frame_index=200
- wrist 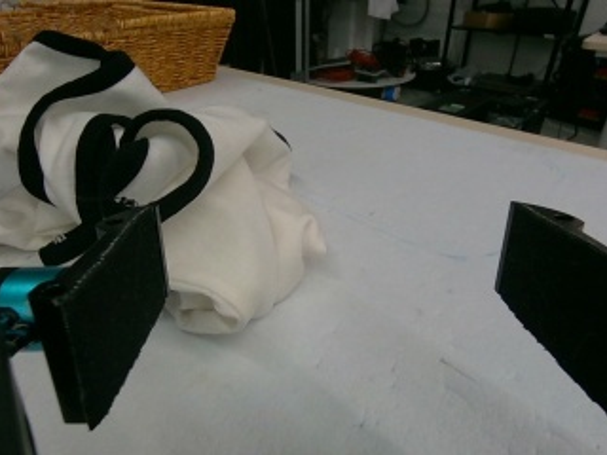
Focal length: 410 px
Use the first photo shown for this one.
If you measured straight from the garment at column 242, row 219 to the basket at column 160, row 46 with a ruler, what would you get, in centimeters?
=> The segment joining the garment at column 242, row 219 and the basket at column 160, row 46 has a length of 36.3 cm.
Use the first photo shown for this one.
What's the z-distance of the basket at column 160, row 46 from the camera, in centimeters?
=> The depth of the basket at column 160, row 46 is 45.0 cm.
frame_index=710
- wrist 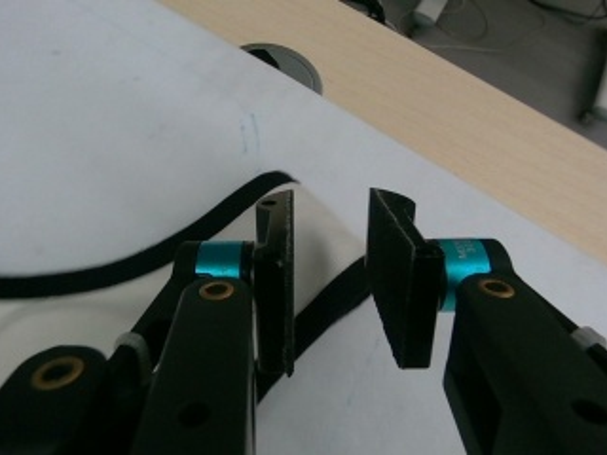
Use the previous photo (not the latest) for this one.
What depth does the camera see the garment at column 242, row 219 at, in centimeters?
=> The garment at column 242, row 219 appears at a camera distance of 17.6 cm.
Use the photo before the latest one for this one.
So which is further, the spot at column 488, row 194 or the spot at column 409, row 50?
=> Of the spot at column 488, row 194 and the spot at column 409, row 50, the more distant from the viewpoint is the spot at column 409, row 50.
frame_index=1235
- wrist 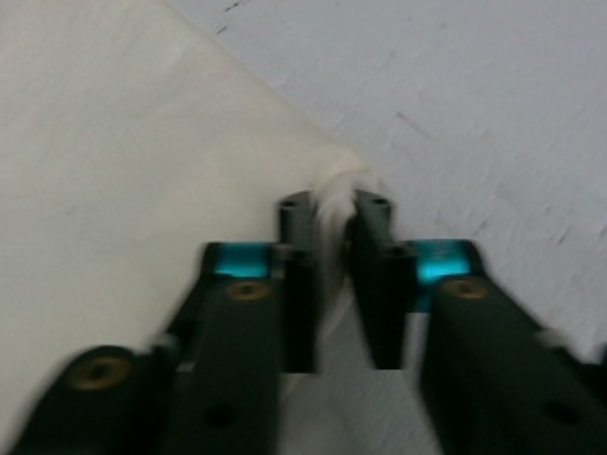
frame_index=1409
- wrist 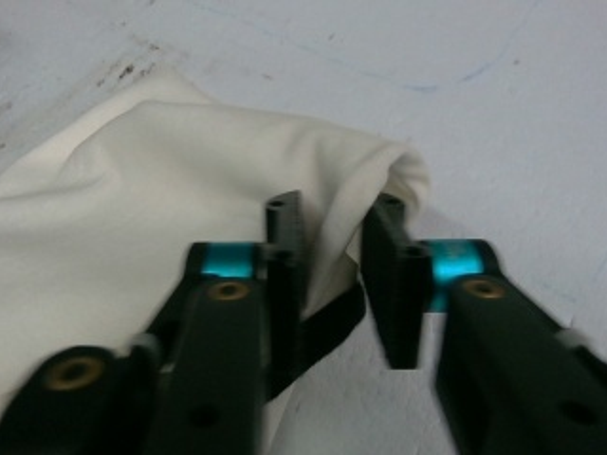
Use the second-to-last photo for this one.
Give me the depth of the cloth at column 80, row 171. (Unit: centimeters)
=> The depth of the cloth at column 80, row 171 is 14.7 cm.
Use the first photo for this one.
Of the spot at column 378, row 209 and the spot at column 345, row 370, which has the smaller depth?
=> Between the spot at column 378, row 209 and the spot at column 345, row 370, the one that comes first in depth is the spot at column 345, row 370.
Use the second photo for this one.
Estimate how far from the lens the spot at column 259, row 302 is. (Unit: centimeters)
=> The estimated depth of the spot at column 259, row 302 from the camera is 8.0 cm.
